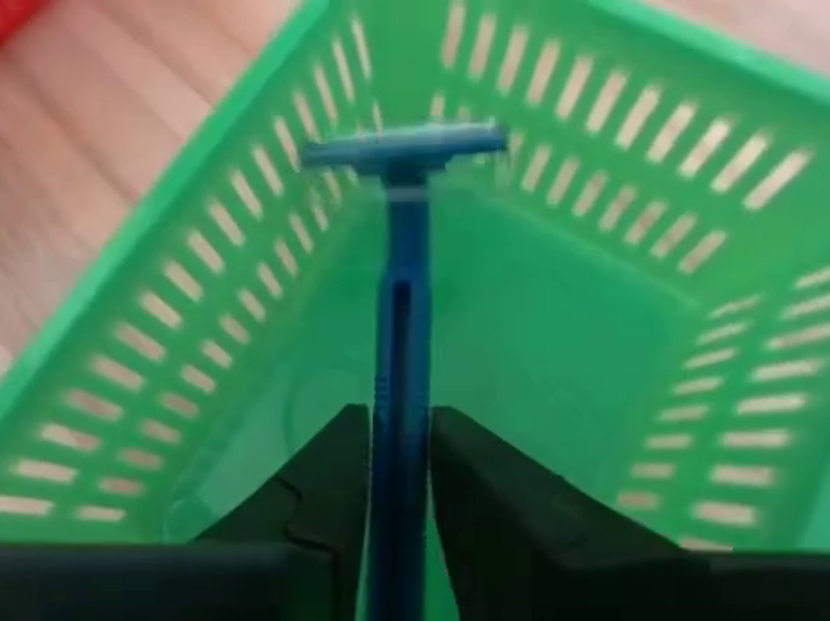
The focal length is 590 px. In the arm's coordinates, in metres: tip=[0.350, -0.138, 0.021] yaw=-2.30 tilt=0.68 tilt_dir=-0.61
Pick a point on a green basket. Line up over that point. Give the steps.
Green basket: pixel (539, 342)
Spot straight below the gripper: (411, 426)
Gap right in the picture ≈ 0.033 m
Gap up in the picture ≈ 0.025 m
Picture right, in the arm's axes = (cos(yaw), sin(yaw)) = (cos(-2.30), sin(-2.30)) = (-0.666, -0.746)
Picture up, in the arm's axes = (-sin(yaw), cos(yaw)) = (0.746, -0.666)
Move = gap right · picture right + gap up · picture up = 0.033 · (-0.666, -0.746) + 0.025 · (0.746, -0.666) = (-0.003, -0.041) m
New position = tip + move = (0.350, -0.138) + (-0.003, -0.041) = (0.347, -0.179) m
Length of the move = √((-0.003)² + (-0.041)²) = 0.041 m
Already lined up (within 0.02 m)? 0.041 ≥ 0.02, so no
